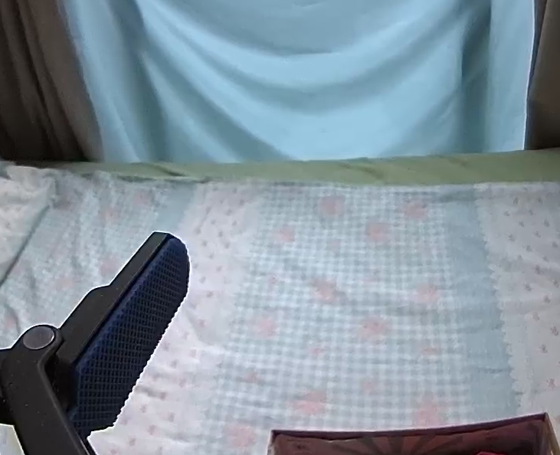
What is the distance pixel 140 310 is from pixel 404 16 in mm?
1092

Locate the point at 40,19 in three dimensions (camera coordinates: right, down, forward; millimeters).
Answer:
(-626, -457, 995)

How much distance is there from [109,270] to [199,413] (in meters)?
0.378

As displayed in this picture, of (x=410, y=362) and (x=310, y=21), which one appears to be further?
(x=310, y=21)

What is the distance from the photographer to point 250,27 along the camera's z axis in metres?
1.113

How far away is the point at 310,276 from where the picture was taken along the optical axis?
2.711ft

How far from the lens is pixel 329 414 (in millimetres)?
632

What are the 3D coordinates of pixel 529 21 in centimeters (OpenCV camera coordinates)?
(58.4, -47.4, 92.2)

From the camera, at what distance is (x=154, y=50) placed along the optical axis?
121.8cm

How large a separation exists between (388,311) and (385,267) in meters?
0.095

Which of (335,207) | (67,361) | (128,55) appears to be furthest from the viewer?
(128,55)

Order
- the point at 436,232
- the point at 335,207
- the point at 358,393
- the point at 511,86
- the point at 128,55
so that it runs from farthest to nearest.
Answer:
the point at 128,55 > the point at 511,86 > the point at 335,207 > the point at 436,232 > the point at 358,393

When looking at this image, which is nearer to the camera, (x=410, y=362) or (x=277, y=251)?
(x=410, y=362)

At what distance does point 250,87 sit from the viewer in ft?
4.029

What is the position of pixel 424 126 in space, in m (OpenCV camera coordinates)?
(0.386, -0.270, 1.208)

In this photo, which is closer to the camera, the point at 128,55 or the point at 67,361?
the point at 67,361

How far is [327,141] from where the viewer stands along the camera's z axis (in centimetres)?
129.0

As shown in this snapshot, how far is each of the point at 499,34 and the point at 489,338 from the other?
2.494 ft

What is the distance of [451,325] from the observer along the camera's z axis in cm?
69.1

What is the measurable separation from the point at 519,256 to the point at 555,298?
0.357 feet

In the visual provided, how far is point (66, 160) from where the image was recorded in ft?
4.301

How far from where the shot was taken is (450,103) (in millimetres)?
1150

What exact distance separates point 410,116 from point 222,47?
0.532 m
